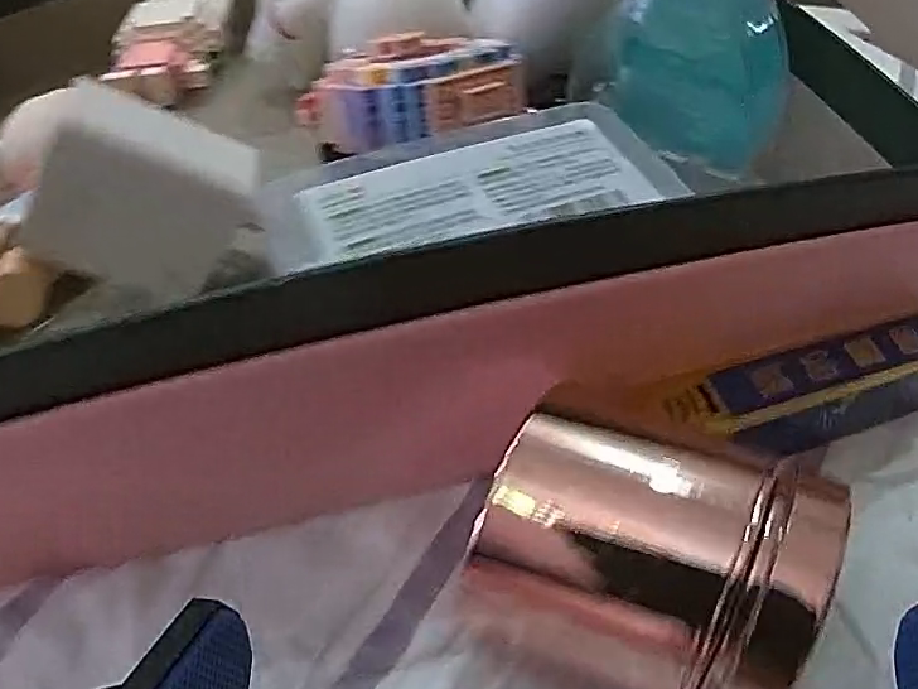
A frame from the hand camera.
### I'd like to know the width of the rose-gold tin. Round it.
About 0.05 metres.

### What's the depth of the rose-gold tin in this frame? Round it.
About 0.10 metres.

